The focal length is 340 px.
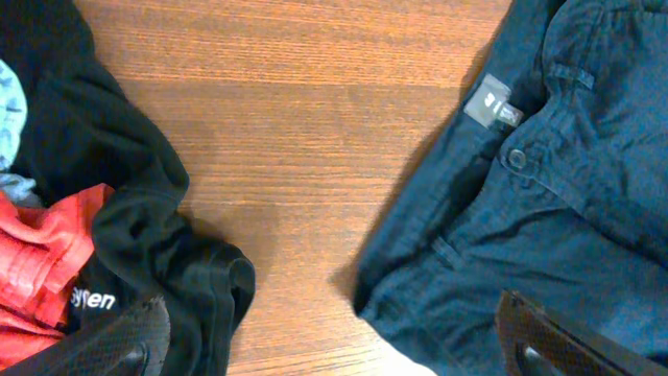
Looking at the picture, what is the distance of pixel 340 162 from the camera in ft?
0.978

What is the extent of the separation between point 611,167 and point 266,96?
1.116ft

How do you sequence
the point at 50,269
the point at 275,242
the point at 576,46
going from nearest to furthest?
1. the point at 50,269
2. the point at 275,242
3. the point at 576,46

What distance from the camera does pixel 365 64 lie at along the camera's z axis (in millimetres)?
295

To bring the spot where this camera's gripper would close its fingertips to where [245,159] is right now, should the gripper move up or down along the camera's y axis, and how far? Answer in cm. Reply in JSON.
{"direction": "up", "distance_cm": 5.8}

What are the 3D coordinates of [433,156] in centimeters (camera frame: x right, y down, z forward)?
(8.9, -3.0, 30.7)

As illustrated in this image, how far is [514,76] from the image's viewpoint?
315 mm

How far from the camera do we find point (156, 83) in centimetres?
26.5

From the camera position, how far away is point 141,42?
0.260 meters

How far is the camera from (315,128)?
0.956ft

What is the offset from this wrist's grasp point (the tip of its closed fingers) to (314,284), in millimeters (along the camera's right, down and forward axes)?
(-18, 52, 208)

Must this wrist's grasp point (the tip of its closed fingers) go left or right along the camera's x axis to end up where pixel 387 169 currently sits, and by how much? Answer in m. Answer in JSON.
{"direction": "right", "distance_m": 0.048}

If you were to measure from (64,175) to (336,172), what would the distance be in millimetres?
204

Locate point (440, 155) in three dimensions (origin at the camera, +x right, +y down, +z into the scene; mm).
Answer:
(96, -31, 308)

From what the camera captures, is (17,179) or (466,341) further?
(466,341)

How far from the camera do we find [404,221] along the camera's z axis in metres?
0.307

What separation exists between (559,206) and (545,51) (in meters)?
0.148

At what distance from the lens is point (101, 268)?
0.232m

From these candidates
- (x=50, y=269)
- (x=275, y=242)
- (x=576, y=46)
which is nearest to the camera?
(x=50, y=269)

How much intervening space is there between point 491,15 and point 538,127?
114mm

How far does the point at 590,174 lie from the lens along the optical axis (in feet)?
1.084

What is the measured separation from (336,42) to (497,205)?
0.675 feet

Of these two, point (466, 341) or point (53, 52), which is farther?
point (466, 341)

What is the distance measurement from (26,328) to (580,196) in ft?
1.535

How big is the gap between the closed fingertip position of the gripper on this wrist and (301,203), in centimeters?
20.2

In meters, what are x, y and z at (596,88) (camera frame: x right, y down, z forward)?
(0.253, -0.098, 0.325)

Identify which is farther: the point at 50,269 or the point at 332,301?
the point at 332,301
